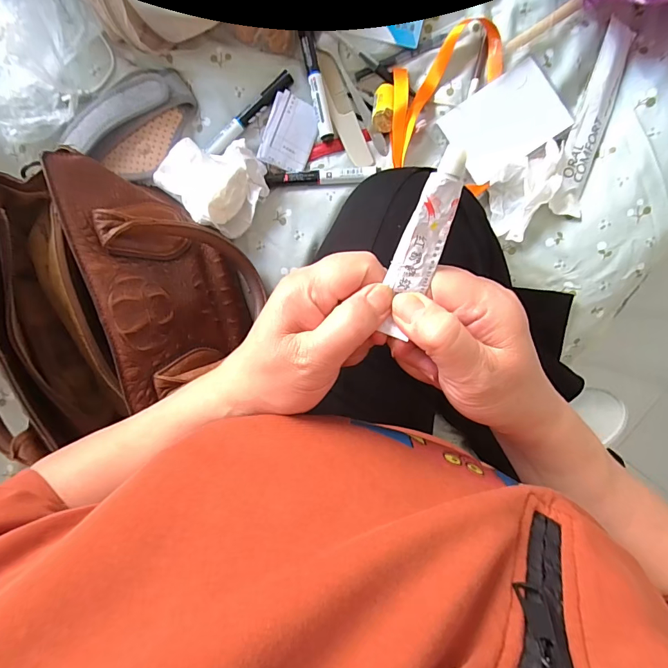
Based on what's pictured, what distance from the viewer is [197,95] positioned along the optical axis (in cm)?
46.2

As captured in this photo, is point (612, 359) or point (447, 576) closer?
point (447, 576)

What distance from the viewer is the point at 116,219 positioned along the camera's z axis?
0.360 metres

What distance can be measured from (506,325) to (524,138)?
1.166 ft

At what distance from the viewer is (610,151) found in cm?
44.9

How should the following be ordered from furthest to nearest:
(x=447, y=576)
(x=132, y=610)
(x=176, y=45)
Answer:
(x=176, y=45) → (x=447, y=576) → (x=132, y=610)

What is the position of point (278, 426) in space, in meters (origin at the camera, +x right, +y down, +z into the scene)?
(-0.029, 0.049, 0.211)

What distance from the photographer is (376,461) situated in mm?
209

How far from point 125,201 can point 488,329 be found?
1.206 ft

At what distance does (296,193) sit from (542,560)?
1.351 feet

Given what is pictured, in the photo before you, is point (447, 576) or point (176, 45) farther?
point (176, 45)

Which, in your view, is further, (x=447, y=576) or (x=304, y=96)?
(x=304, y=96)

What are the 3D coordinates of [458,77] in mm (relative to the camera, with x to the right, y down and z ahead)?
(141, -291, 453)

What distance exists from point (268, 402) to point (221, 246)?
267 millimetres

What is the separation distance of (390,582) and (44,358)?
0.413 m

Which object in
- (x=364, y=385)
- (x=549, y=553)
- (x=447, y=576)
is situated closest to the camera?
(x=447, y=576)

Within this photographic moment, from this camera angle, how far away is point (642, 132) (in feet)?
1.430

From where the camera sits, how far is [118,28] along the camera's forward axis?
0.414 m

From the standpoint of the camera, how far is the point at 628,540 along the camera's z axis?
0.803 ft

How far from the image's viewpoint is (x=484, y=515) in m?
0.177

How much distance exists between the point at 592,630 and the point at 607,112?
51.4cm

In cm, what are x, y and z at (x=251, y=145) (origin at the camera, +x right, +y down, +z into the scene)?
(-9.5, -22.0, 46.4)

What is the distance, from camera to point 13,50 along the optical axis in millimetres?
401
